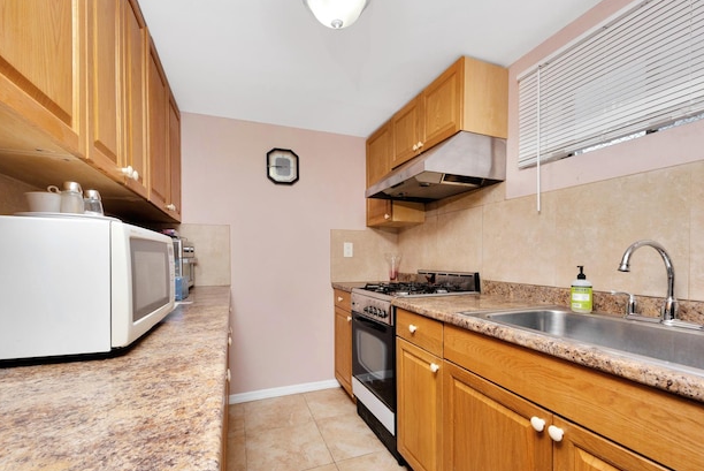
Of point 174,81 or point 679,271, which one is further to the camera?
point 174,81

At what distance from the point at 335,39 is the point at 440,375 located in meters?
1.65

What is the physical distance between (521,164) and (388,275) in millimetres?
1532

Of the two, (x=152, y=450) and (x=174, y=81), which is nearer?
(x=152, y=450)

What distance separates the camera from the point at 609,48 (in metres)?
1.26

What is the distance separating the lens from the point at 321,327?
257 cm

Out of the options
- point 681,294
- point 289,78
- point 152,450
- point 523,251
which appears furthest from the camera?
point 289,78

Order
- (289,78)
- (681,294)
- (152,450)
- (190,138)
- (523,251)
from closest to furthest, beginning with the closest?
1. (152,450)
2. (681,294)
3. (523,251)
4. (289,78)
5. (190,138)

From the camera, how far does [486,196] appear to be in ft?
6.03

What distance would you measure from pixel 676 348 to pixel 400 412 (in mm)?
1139

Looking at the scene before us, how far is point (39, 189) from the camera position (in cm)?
120

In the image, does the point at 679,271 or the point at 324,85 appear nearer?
the point at 679,271

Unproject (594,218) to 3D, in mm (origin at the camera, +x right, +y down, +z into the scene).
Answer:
(1038, -74, 1275)

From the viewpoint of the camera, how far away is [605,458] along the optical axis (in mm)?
695

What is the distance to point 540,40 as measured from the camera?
4.99 feet

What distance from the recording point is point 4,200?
3.32 ft

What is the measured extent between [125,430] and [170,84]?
82.0 inches

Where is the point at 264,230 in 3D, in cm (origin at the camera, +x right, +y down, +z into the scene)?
(-72, -4, 246)

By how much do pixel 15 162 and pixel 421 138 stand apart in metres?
1.84

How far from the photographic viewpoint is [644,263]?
112 cm

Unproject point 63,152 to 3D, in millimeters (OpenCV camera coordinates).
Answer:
(-756, -217, 794)

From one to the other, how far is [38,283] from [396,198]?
1996 millimetres

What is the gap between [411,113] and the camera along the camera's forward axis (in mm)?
2065
